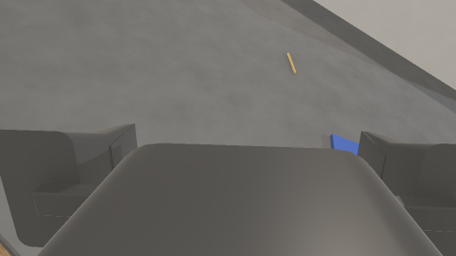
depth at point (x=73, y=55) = 406 mm
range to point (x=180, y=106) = 414 mm
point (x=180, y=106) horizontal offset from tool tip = 97 mm left
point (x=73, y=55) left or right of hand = Left
